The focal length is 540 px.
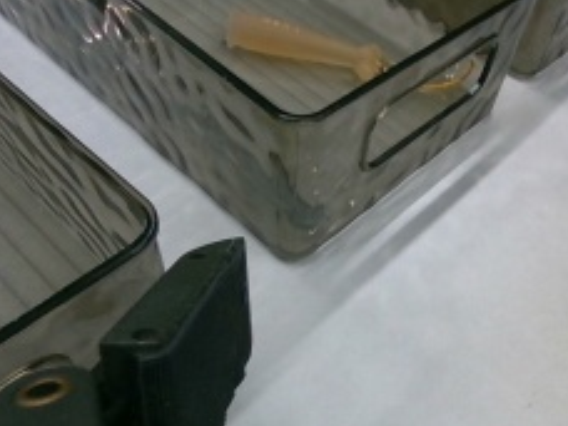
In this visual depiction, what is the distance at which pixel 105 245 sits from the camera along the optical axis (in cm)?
19.5

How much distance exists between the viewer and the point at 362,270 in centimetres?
21.7

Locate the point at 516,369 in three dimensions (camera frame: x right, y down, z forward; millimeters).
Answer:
(87, 59, 188)

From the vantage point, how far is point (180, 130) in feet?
0.729

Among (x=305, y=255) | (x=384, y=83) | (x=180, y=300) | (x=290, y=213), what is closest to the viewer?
(x=180, y=300)

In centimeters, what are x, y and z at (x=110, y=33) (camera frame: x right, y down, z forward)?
(-6.4, -6.8, 22.1)

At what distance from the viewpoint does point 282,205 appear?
0.632ft

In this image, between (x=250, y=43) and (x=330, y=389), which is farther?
(x=250, y=43)

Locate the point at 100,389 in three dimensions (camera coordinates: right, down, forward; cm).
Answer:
(-2.2, 2.2, 6.9)

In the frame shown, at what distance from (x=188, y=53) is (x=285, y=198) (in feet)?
0.180

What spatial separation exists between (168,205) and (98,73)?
69 mm

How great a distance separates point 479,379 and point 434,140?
0.110 metres

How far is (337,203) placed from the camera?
0.208 m

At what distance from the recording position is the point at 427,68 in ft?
0.615

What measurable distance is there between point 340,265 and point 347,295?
14 mm

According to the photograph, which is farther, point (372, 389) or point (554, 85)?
point (554, 85)

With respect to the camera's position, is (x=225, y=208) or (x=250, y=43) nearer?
(x=225, y=208)

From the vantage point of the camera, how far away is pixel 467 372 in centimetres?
18.9

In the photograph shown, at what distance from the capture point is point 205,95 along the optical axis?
0.619ft

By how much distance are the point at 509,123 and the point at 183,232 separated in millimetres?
175

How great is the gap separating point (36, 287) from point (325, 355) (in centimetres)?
10.7

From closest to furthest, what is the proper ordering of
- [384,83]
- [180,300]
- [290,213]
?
[180,300], [384,83], [290,213]

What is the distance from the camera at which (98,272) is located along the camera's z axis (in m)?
0.128
